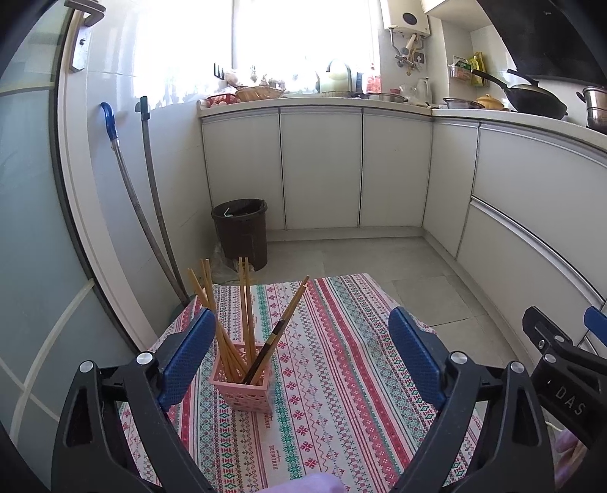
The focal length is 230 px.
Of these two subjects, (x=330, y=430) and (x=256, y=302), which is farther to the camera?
(x=256, y=302)

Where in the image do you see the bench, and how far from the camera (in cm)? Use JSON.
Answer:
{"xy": [341, 341], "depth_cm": 40.8}

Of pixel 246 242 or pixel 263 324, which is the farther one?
pixel 246 242

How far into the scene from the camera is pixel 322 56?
1283mm

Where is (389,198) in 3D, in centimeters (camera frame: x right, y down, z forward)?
(46.3, -26.8, 118.5)

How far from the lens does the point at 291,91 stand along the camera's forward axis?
4.556ft

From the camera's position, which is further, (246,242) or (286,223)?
(286,223)

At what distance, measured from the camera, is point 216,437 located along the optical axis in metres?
0.245

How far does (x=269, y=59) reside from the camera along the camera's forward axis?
1.303m

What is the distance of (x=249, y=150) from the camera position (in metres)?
1.052

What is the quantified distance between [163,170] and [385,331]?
84.5cm

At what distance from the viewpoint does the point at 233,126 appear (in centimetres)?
99.3

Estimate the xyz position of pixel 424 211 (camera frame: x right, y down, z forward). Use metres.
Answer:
(0.704, -0.211, 1.222)

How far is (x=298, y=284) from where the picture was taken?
569 mm

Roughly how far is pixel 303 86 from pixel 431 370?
176.4 centimetres

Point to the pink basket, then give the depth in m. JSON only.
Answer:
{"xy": [242, 394], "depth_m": 0.258}

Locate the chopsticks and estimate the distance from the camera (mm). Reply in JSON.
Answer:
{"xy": [246, 318], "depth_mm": 298}

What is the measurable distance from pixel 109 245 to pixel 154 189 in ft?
0.826

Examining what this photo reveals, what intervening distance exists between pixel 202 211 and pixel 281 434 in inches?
40.80

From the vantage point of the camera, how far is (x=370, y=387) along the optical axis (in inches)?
12.82
